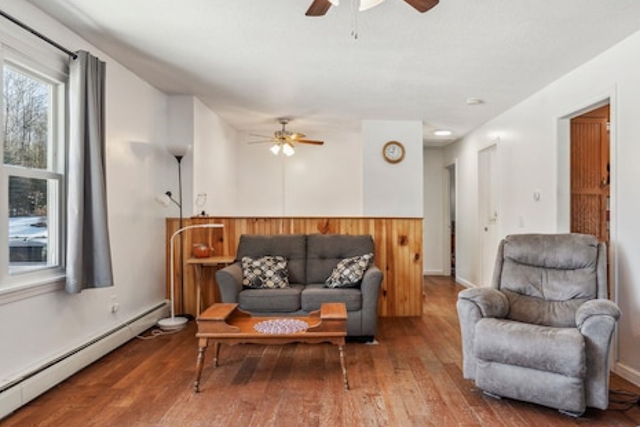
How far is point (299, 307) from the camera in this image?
3674mm

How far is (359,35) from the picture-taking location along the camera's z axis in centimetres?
304

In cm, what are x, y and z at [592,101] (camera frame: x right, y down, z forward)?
(211, -86, 330)

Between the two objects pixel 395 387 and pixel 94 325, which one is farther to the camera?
pixel 94 325

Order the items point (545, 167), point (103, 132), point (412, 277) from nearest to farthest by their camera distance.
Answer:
point (103, 132) < point (545, 167) < point (412, 277)

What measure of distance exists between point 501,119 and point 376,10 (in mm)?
3026

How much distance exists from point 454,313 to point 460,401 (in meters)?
2.44

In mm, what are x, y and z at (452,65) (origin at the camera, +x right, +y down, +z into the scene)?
(1096, -1212, 3568)

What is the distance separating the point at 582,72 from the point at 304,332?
3016mm

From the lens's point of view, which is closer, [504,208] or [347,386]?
[347,386]

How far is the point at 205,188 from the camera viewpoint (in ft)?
16.8

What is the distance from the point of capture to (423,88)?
420cm

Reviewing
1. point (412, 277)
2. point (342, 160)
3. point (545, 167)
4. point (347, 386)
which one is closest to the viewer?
point (347, 386)

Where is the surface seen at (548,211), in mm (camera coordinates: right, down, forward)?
(2149, -13, 3941)

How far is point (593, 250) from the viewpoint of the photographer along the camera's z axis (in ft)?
9.05

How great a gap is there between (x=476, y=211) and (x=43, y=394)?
5481 mm

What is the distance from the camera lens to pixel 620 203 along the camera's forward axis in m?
2.95

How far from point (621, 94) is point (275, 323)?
114 inches

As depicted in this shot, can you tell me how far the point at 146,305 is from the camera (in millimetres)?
4139

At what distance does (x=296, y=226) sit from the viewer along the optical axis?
4.72m

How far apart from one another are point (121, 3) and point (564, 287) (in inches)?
132

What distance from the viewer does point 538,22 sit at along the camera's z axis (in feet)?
9.11

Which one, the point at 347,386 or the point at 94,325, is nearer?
the point at 347,386
